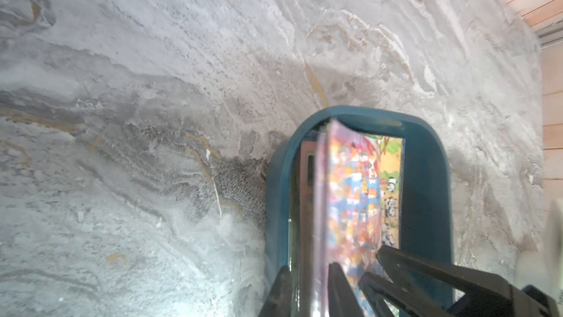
Report the distance the stickers seen at (352, 192) lies ahead of the fingertips along the gripper's heading. I need it in cm.
~6.9 centimetres
Work out how far left or right the storage box seen at (426, 185) is from the claw. I need it in cm.
right by 10.9 centimetres
Where does the stickers seen at (352, 192) sit, left or right, with respect to the gripper?
right
How far in front of the tool tip does the storage box seen at (426, 185) sit along the tool axis, ignoring sideways offset (cm)?
~10.8 centimetres
